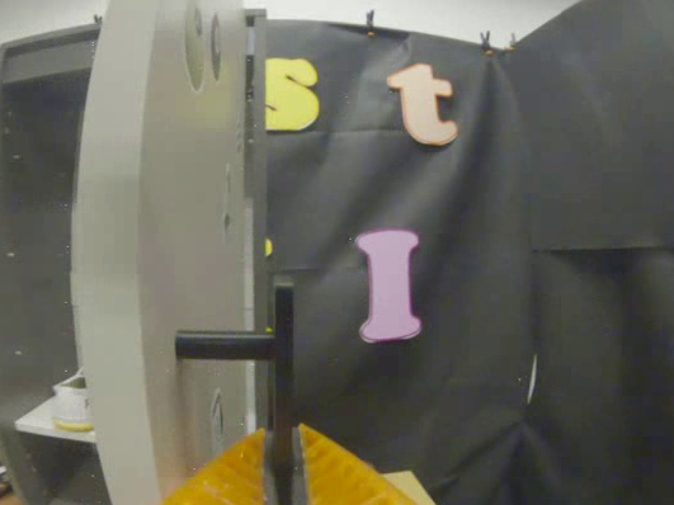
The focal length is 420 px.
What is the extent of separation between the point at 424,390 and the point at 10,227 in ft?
1.824

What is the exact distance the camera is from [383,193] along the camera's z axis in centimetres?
58.2

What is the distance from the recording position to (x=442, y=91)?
622 millimetres

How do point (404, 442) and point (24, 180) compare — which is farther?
point (404, 442)

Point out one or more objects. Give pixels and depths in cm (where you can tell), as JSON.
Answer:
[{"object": "open cabinet door", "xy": [154, 225]}, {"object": "shoe", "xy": [72, 404], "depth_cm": 22.4}]

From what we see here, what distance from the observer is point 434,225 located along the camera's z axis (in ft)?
1.954

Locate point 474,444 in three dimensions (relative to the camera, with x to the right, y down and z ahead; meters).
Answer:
(0.234, 0.344, 0.579)

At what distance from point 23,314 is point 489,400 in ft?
2.074

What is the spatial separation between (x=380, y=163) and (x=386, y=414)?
0.410 meters

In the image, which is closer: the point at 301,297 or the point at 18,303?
the point at 18,303

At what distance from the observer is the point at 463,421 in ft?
1.898

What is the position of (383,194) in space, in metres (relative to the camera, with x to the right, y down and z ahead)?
(0.068, -0.094, 0.582)

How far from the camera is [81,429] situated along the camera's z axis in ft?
0.717

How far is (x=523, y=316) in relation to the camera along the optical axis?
2.027 feet

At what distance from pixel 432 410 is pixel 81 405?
49.0 centimetres

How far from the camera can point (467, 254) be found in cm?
60.5

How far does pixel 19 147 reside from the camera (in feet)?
0.767
